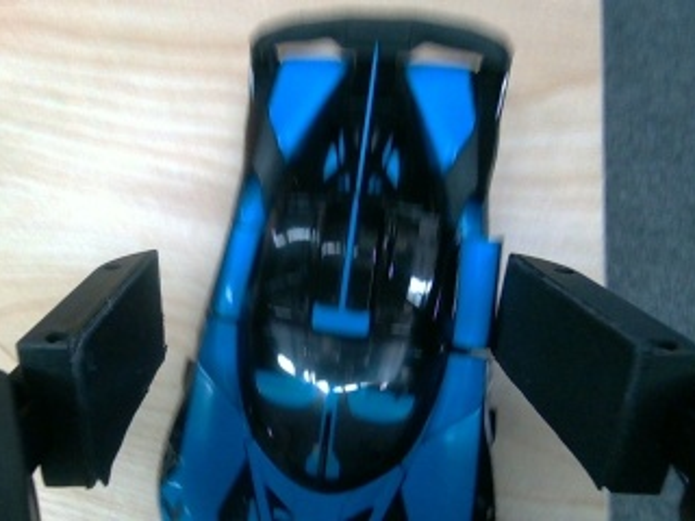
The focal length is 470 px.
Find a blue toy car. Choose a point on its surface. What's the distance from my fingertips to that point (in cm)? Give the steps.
Where the fingertips would meet: at (318, 287), depth ~ 11.2 cm
Blue toy car: at (331, 428), depth ~ 8.0 cm
Ahead = object depth - fingertip depth = 8.0 - 11.2 = -3.2 cm
Right of the fingertips ~ 0.0 cm
Down from the fingertips ~ 2.2 cm
Distance = sqrt(ahead**2 + right**2 + down**2) = sqrt((-3.2)**2 + 0.0**2 + 2.2**2) = 3.9 cm
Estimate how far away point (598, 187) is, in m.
0.140
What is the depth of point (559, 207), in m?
0.139
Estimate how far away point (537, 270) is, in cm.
8.4
